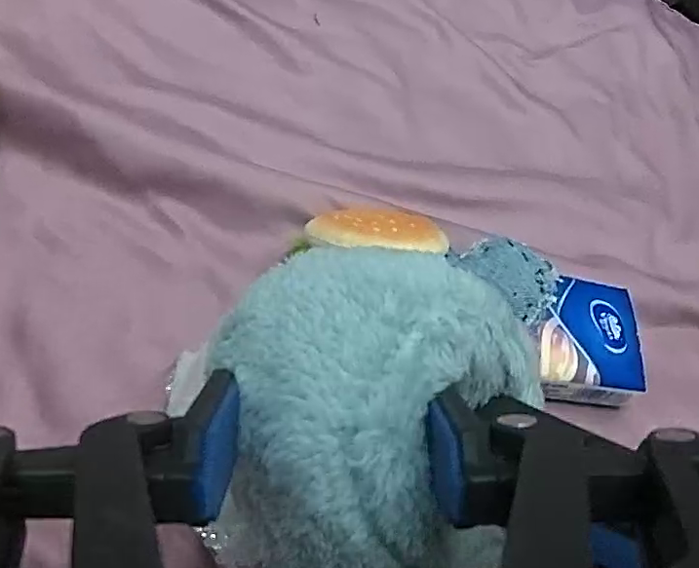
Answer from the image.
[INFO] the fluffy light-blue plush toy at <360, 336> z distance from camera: 5.7 inches
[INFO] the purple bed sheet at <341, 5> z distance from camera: 14.6 inches
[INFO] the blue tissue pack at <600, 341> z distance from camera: 11.0 inches
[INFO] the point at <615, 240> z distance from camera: 13.4 inches
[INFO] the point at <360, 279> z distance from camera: 6.1 inches
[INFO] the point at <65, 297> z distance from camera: 9.6 inches
